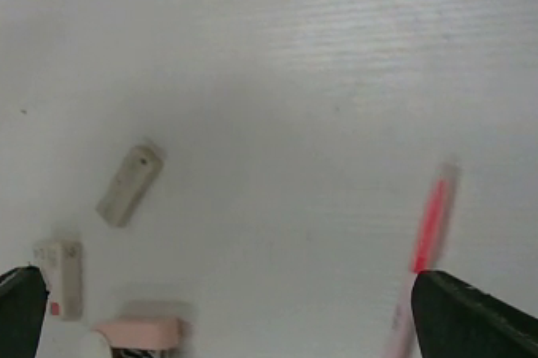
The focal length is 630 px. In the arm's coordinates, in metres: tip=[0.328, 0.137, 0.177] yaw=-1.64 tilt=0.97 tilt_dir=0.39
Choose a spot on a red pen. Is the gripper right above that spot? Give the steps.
Red pen: pixel (429, 244)
Where the gripper would land: (436, 231)
Error right in the picture: about -0.004 m
Error up in the picture: about -0.007 m
Picture right, in the arm's axes = (cos(yaw), sin(yaw)) = (cos(-1.64), sin(-1.64)) = (-0.069, -0.998)
Picture up, in the arm's axes = (-sin(yaw), cos(yaw)) = (0.998, -0.069)
Move = error right * picture right + error up * picture up = -0.004 * (-0.069, -0.998) + (-0.007) * (0.998, -0.069) = (-0.007, 0.004) m
Goal = tip + move = (0.328, 0.137) + (-0.007, 0.004) = (0.321, 0.141) m
Distance to move = sqrt((-0.007)^2 + 0.004^2) = 0.008 m
Lined up (within 0.02 m)? 0.008 < 0.02, so yes
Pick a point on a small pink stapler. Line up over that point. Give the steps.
Small pink stapler: pixel (129, 349)
Where the gripper would land: (436, 231)
Error right in the picture: about -0.182 m
Error up in the picture: about -0.079 m
Picture right, in the arm's axes = (cos(yaw), sin(yaw)) = (cos(-1.64), sin(-1.64)) = (-0.069, -0.998)
Picture up, in the arm's axes = (-sin(yaw), cos(yaw)) = (0.998, -0.069)
Move = error right * picture right + error up * picture up = -0.182 * (-0.069, -0.998) + (-0.079) * (0.998, -0.069) = (-0.066, 0.187) m
Goal = tip + move = (0.328, 0.137) + (-0.066, 0.187) = (0.262, 0.324) m
Distance to move = sqrt((-0.066)^2 + 0.187^2) = 0.198 m
Lined up already (within 0.02 m)? 0.198 >= 0.02, so no
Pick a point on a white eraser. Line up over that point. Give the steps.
White eraser: pixel (140, 167)
Where the gripper would land: (436, 231)
Error right in the picture: about -0.176 m
Error up in the picture: about 0.034 m
Picture right, in the arm's axes = (cos(yaw), sin(yaw)) = (cos(-1.64), sin(-1.64)) = (-0.069, -0.998)
Picture up, in the arm's axes = (-sin(yaw), cos(yaw)) = (0.998, -0.069)
Move = error right * picture right + error up * picture up = -0.176 * (-0.069, -0.998) + 0.034 * (0.998, -0.069) = (0.046, 0.173) m
Goal = tip + move = (0.328, 0.137) + (0.046, 0.173) = (0.374, 0.310) m
Distance to move = sqrt(0.046^2 + 0.173^2) = 0.179 m
Lined up already (within 0.02 m)? 0.179 >= 0.02, so no
